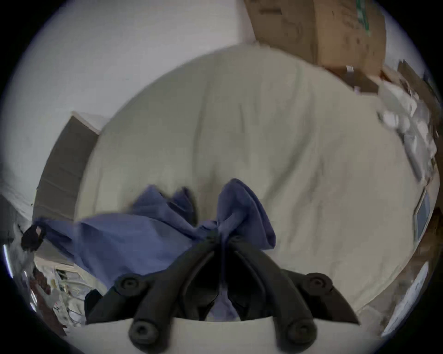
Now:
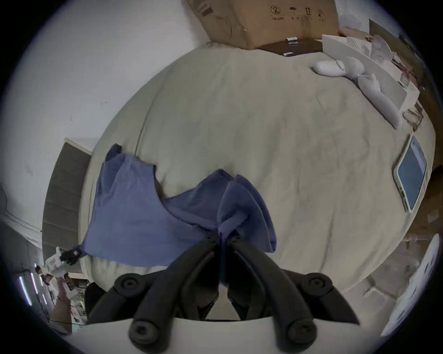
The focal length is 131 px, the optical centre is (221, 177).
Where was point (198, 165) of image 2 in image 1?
[315, 197]
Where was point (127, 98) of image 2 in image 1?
[153, 81]
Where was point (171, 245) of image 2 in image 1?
hidden
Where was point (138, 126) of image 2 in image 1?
[189, 117]
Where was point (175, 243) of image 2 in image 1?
hidden
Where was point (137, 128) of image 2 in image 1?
[188, 119]
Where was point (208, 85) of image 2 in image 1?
[295, 99]
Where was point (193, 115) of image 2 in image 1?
[292, 132]
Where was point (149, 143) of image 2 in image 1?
[223, 146]
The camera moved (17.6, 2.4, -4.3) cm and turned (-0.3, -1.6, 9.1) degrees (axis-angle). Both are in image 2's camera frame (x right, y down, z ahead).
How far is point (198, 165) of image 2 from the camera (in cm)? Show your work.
In image 1: (315, 197)
Lens distortion: too large to triangulate
Estimated depth ≈ 19.5 cm
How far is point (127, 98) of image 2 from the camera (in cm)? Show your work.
In image 1: (153, 81)
Lens distortion: too large to triangulate
Estimated depth ≈ 73.8 cm
